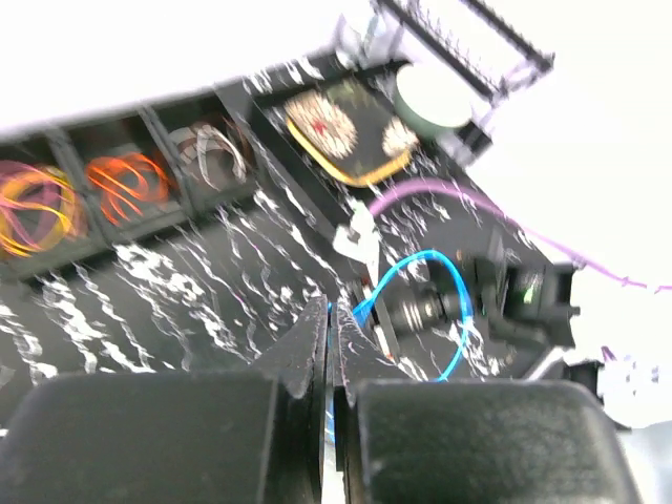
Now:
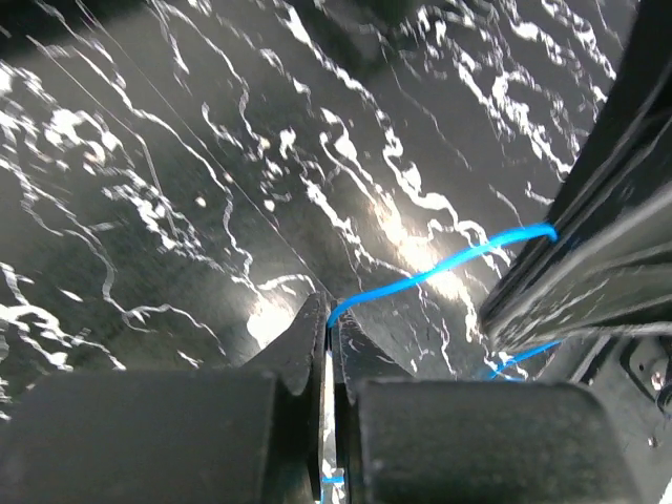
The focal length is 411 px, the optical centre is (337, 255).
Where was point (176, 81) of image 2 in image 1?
[232, 261]
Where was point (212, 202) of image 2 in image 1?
[242, 322]
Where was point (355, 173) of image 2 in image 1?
hidden
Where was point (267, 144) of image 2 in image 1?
[274, 294]
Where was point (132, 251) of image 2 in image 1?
[199, 345]
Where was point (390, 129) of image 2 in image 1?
[343, 289]
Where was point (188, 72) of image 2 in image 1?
[238, 257]
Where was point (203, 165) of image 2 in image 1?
[240, 303]
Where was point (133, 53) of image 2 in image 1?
[213, 247]
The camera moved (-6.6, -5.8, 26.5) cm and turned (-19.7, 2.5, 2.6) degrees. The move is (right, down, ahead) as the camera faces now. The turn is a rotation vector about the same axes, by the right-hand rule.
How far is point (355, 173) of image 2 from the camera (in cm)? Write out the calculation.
Match in image 1: hidden, so can't triangulate
Depth ~ 33.1 cm
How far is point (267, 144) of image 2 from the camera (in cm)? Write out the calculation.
Match in image 1: (274, 294)
Lens distortion: small
Without the rotation = (274, 294) rotated by (19.7, -2.5, -2.6) degrees = (252, 154)
Disparity in x = 252 - 267 = -15 px
Pixels from centre = 252 - 337 = -85 px
Depth = (focal length * move right - pixels from centre * move ahead) / disparity = (411 * (-6.6) - (-85) * 26.5) / (-15) = (-2712.6 - (-2252.5)) / (-15) = -460.1 / (-15) = 30.7 cm
